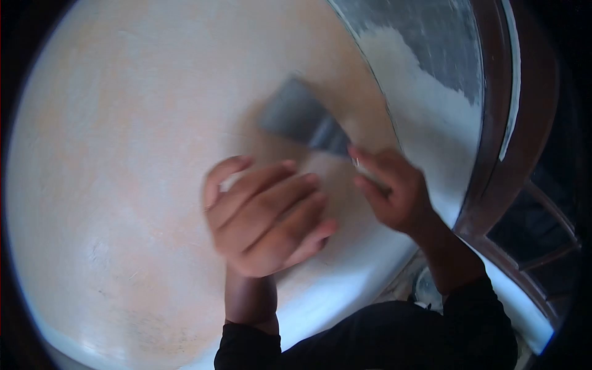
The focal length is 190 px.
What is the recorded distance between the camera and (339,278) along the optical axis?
0.542m

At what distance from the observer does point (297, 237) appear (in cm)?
12.5

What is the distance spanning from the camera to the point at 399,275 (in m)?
1.160

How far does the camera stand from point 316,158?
27.7cm

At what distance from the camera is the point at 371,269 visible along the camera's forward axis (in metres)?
0.678

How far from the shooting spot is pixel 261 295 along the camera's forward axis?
0.263 metres

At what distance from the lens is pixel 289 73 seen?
0.192 metres

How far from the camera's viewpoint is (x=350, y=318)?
0.409 m

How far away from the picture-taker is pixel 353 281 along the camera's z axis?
0.630 metres
